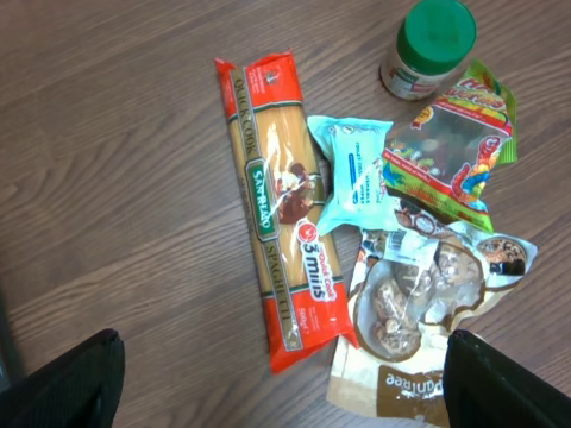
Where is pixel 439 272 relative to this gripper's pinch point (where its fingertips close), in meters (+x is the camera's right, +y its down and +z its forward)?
(0.144, 0.020, 0.262)

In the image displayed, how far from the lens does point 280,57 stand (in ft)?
1.285

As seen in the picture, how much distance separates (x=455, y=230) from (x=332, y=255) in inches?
4.66

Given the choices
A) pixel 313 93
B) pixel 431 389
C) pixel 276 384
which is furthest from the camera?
pixel 313 93

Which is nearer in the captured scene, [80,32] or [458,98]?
[458,98]

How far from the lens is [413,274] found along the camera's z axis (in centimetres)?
36.1

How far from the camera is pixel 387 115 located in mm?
423

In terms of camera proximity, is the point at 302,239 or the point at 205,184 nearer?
the point at 302,239

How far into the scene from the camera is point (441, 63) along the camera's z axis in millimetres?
347

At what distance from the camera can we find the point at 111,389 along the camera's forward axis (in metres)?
0.086

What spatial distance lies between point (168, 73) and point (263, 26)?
119mm

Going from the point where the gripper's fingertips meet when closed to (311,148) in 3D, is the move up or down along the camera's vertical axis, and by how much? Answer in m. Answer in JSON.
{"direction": "up", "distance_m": 0.100}

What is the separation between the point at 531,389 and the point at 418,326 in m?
0.312

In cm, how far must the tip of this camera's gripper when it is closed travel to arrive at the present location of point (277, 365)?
29.0

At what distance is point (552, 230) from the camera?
1.346 ft

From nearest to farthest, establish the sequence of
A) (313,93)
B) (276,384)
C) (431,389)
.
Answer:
(431,389) < (276,384) < (313,93)

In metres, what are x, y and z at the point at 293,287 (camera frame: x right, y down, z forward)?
(0.007, 0.067, 0.357)

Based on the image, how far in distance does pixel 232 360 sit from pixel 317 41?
0.356m

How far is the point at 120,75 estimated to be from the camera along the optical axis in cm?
42.4

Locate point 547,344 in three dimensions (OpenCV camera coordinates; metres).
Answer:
(0.267, 0.133, 0.395)

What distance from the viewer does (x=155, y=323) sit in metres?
0.388

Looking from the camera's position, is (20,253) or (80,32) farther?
(80,32)

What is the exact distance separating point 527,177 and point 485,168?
0.365ft

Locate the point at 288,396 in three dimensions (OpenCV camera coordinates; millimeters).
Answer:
(3, 181, 382)

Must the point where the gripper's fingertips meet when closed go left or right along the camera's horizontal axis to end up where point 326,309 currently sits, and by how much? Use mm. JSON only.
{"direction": "right", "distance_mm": 40}

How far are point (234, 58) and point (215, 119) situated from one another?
0.074 m

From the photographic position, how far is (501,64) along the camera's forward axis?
0.435m
